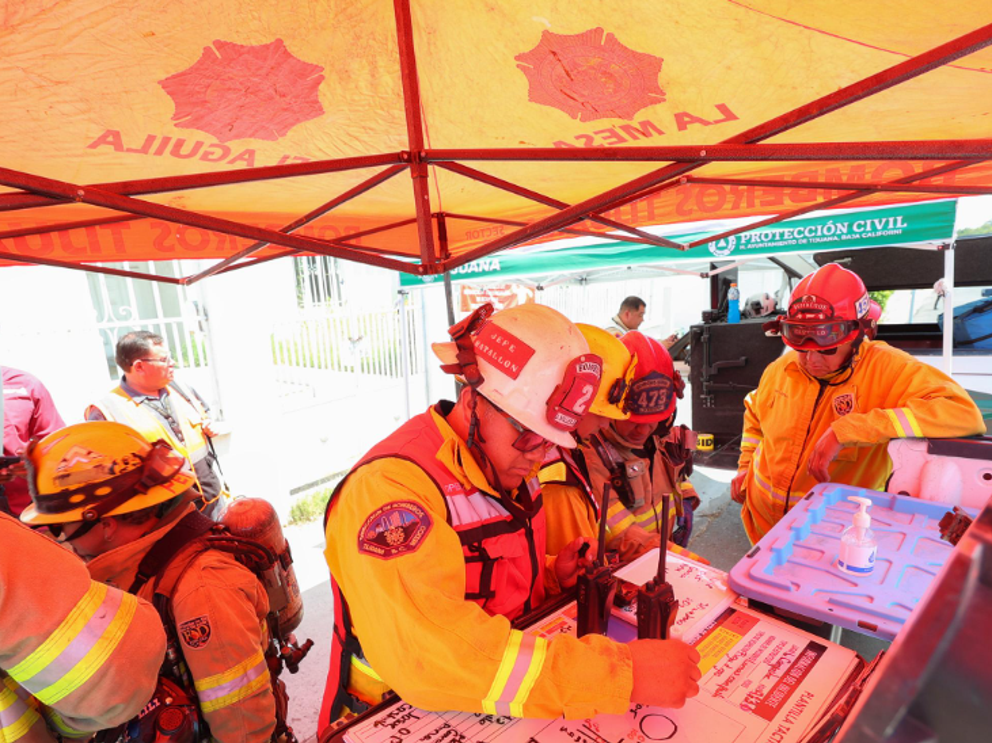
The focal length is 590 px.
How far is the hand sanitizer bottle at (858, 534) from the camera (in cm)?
212.3
